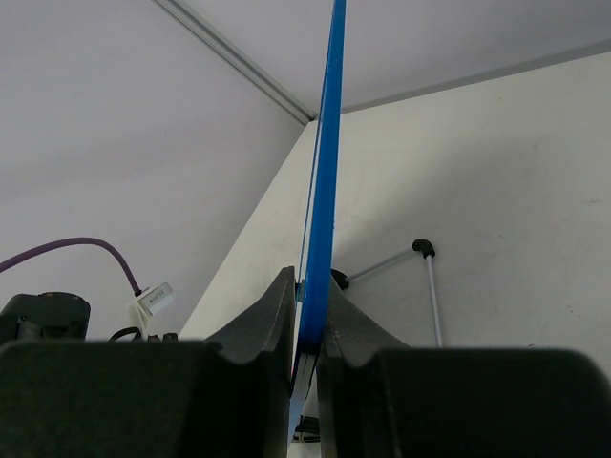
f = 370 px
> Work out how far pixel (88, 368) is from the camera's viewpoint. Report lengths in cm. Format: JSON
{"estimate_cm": 3}
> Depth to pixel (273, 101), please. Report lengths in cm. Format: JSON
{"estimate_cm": 78}
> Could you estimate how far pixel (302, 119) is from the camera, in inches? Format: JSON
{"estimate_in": 32}
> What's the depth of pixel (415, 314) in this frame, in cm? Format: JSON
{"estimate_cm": 31}
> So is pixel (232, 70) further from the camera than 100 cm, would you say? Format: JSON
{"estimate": false}
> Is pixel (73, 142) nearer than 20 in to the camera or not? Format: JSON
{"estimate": false}
